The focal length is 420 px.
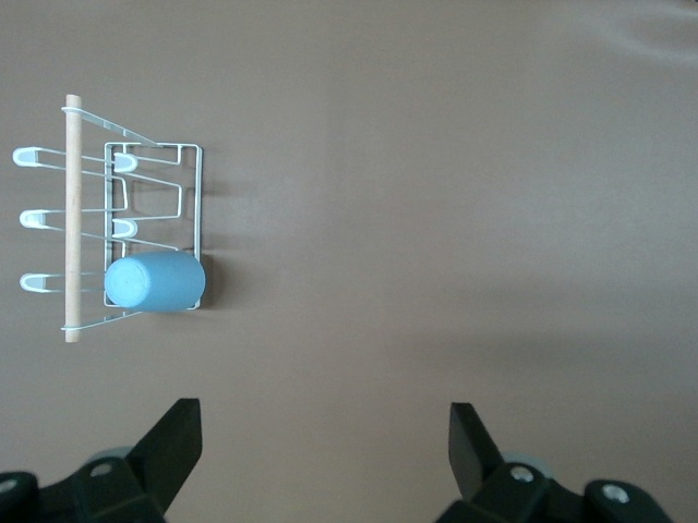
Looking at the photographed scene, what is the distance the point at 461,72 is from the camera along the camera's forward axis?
563 mm

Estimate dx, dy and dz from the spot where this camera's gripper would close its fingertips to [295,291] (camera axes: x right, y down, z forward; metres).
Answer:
(-0.069, -0.027, 0.424)

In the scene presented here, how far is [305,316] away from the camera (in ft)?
1.935

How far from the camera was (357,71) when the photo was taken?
0.568m

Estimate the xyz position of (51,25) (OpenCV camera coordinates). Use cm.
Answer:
(-41.3, -33.1, 57.8)

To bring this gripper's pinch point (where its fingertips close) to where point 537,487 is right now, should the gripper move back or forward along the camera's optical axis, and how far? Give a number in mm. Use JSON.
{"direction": "back", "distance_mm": 64}

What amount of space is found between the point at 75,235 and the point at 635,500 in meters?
0.480

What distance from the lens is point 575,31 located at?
0.556m

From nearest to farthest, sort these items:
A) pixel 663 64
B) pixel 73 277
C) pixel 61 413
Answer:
pixel 73 277
pixel 663 64
pixel 61 413

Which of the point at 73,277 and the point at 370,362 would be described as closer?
the point at 73,277

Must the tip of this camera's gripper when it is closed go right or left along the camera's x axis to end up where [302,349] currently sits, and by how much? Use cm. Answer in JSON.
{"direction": "left", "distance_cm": 5.9}

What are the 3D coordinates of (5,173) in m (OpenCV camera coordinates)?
(-0.489, -0.131, 0.591)

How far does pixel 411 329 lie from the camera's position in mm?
586

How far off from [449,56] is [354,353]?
0.424 m

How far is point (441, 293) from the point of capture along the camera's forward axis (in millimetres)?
582

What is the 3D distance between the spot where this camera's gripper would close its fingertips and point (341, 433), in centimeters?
46.7

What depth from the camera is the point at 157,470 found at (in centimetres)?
11.9

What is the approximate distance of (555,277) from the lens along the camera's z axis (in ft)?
1.888

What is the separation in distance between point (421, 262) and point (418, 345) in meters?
0.117

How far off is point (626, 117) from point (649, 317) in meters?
0.274

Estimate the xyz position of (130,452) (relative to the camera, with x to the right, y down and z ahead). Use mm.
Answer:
(-61, 51, 115)

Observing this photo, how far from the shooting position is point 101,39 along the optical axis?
0.577 meters

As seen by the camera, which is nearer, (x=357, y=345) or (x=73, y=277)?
(x=73, y=277)

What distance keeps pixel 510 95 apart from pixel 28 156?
0.576 meters

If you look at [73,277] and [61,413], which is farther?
[61,413]

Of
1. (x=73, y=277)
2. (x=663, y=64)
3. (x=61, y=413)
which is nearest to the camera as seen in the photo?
(x=73, y=277)

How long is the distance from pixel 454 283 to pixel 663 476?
40.1 cm
